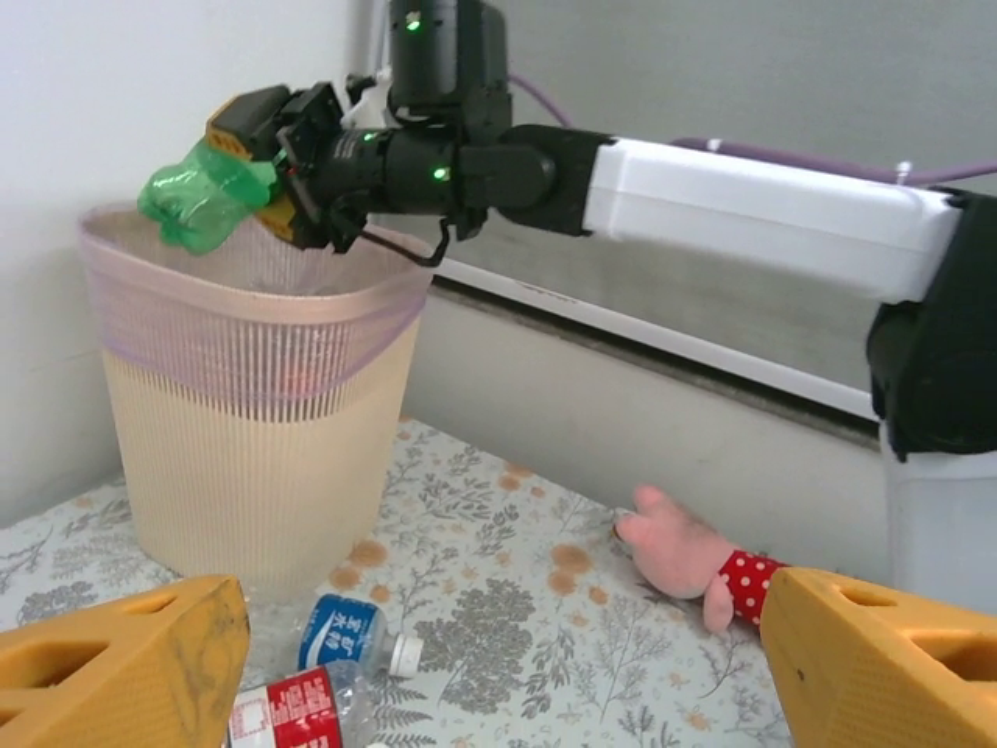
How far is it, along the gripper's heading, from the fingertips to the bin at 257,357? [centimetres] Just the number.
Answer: 31.3
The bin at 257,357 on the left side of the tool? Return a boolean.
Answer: True
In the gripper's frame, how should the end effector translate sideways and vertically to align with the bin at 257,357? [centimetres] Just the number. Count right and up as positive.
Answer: -16.6, -9.8
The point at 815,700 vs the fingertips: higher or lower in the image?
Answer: Lower
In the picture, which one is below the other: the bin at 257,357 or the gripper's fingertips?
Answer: The gripper's fingertips
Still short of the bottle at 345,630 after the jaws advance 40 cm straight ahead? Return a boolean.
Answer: False
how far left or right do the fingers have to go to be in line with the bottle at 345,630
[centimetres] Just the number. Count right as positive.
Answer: -11.6
